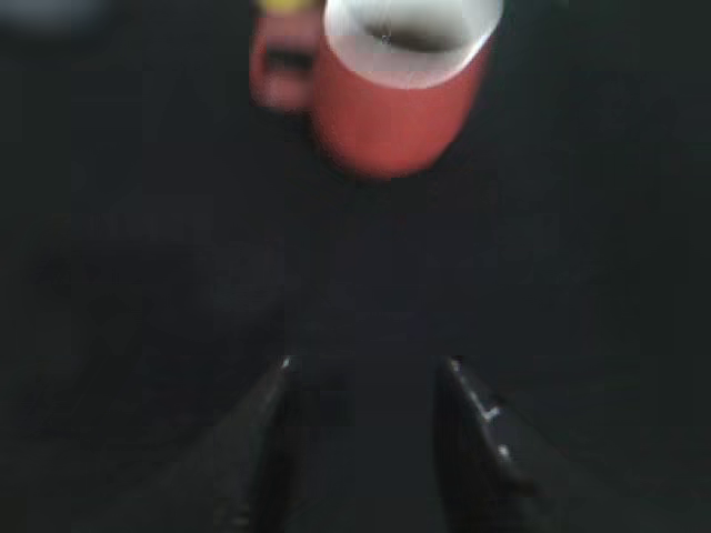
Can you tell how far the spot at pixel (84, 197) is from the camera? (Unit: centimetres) around 30.9 centimetres
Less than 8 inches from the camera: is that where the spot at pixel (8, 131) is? nope
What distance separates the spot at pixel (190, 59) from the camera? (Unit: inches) around 14.1 inches
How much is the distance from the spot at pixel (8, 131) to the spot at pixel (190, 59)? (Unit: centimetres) around 11.5 centimetres
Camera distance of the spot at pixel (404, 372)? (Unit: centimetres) around 28.7 centimetres
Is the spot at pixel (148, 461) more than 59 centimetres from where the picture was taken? nope
